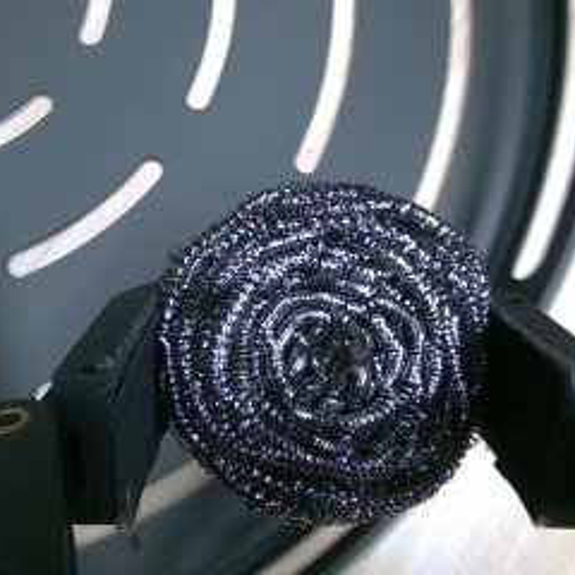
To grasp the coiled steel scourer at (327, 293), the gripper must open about 5.3cm.
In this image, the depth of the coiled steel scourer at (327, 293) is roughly 8.3cm.
